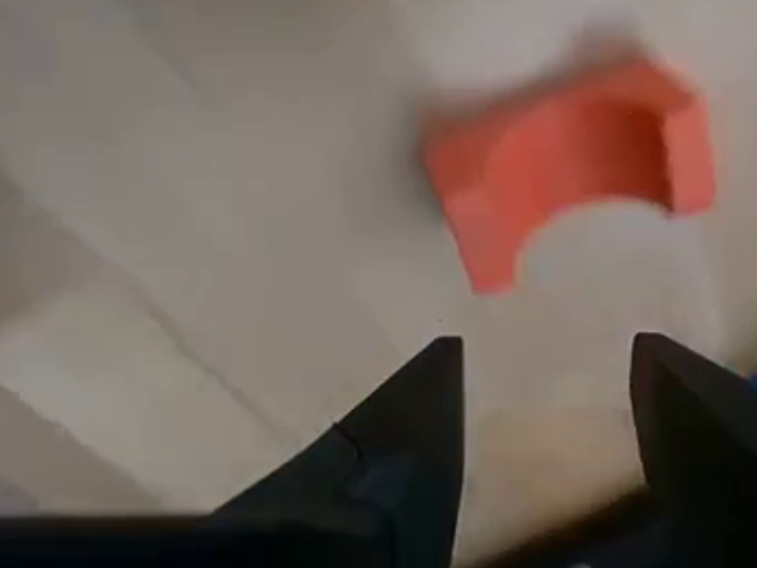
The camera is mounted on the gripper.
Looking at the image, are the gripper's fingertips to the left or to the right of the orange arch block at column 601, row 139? Left
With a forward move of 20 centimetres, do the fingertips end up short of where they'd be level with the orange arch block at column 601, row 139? No
